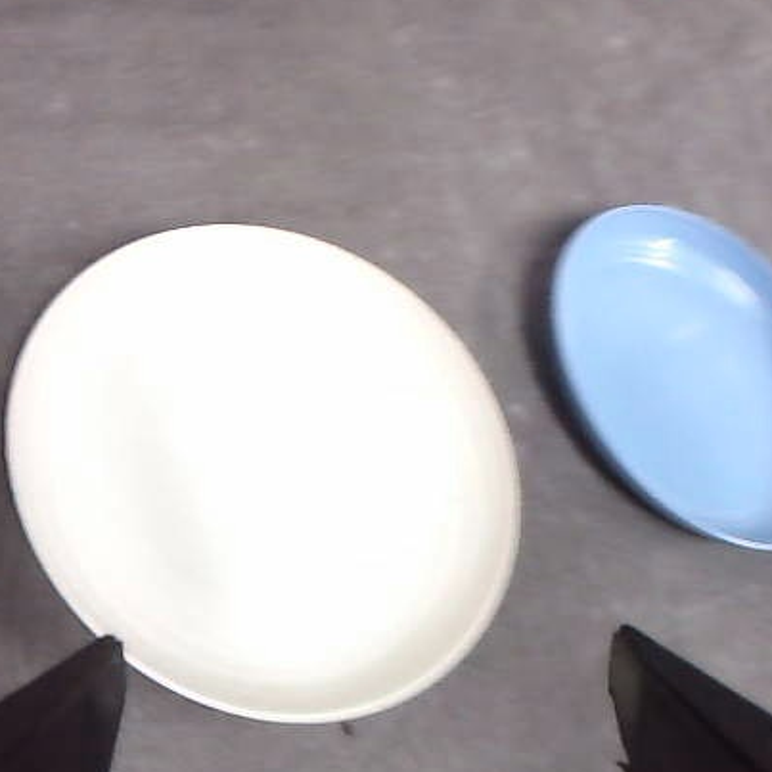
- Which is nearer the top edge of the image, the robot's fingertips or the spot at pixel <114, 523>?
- the spot at pixel <114, 523>
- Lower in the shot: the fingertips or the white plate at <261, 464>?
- the fingertips
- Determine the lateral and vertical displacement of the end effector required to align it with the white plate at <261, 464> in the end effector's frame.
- 1.8 in left; 2.3 in down
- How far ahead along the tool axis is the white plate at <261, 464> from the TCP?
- ~8.6 in
